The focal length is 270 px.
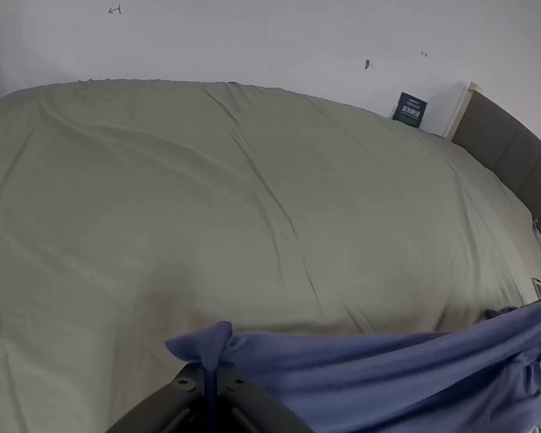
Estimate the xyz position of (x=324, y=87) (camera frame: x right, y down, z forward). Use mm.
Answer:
(247, -541, 1051)

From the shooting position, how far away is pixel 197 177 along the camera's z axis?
393 millimetres

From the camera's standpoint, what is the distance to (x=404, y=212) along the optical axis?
48.3cm

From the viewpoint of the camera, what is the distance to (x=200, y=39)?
2.731ft

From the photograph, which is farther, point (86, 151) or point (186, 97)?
point (186, 97)

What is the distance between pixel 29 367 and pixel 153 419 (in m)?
0.217

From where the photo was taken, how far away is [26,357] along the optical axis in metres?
0.147

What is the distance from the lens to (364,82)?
1059 mm

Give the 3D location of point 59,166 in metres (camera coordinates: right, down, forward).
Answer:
(-0.340, -0.097, 0.342)

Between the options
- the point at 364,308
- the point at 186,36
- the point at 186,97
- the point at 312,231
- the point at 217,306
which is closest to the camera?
the point at 217,306

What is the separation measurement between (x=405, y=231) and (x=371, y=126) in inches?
21.07

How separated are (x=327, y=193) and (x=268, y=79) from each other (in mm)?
743

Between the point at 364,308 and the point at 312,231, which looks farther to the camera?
the point at 312,231

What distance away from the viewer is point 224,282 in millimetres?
273

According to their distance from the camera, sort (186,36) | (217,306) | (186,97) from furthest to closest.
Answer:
(186,36)
(186,97)
(217,306)

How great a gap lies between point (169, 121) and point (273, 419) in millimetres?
579

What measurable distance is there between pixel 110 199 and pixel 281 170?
283 millimetres

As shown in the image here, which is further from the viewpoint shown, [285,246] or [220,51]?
[220,51]

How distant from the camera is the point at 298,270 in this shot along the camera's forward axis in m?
0.313

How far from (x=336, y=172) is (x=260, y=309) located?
34.2 centimetres

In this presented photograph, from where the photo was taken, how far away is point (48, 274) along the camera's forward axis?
21.4cm

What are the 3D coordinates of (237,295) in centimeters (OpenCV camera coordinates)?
(-3.3, 8.2, 26.7)

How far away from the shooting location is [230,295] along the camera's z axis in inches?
10.39
